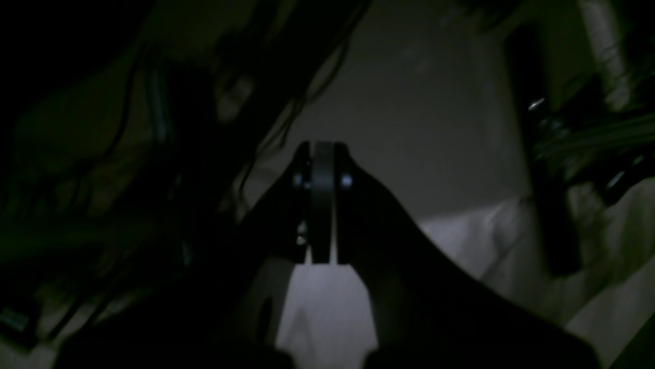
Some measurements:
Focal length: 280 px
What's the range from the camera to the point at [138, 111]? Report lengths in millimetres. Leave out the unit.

299

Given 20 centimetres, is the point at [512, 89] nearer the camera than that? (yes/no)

No.

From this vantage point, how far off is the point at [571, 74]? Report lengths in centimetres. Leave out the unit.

44.7

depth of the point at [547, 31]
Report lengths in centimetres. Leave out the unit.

44.4

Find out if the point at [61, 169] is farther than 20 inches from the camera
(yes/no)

No.

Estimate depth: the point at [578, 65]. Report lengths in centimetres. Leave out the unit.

44.8

